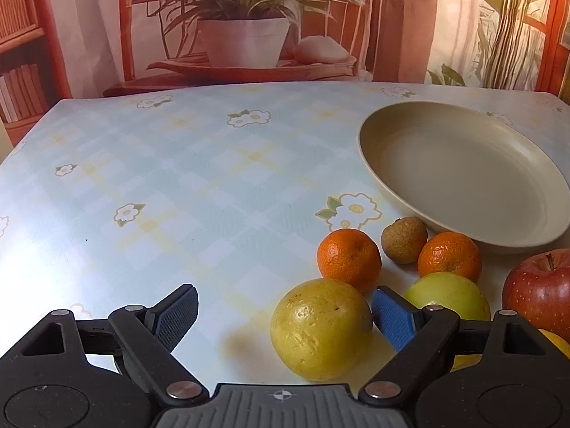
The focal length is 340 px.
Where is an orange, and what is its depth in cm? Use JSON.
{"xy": [348, 256], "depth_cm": 16.7}
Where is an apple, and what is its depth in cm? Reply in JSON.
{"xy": [559, 288], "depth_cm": 11.5}
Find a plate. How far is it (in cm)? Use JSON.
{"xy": [454, 168], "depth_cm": 26.6}
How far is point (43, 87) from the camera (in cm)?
46.6
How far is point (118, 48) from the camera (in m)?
0.465
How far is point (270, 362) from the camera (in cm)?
15.6
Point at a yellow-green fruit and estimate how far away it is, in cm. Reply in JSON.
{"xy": [321, 325], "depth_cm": 12.7}
